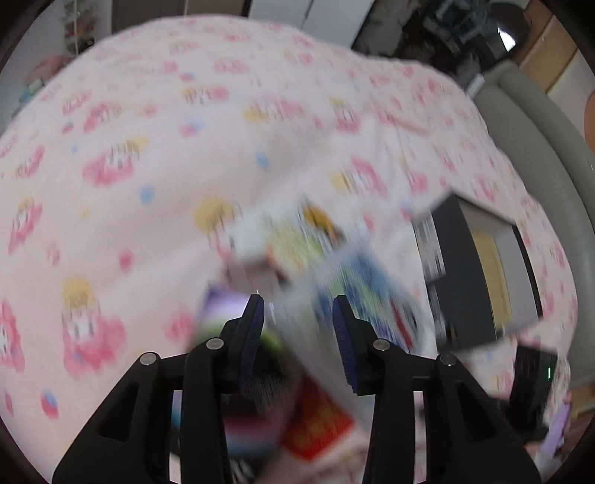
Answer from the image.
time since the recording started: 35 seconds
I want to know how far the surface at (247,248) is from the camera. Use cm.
23.4 cm.

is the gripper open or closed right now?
the gripper is open.

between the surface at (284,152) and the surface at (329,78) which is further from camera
The surface at (329,78).

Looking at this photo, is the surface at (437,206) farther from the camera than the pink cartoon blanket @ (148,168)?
Yep.

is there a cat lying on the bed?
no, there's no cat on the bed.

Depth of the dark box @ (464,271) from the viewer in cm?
24.7 cm.

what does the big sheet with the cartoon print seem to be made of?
soft fabric

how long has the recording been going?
it has been going for 35 seconds.

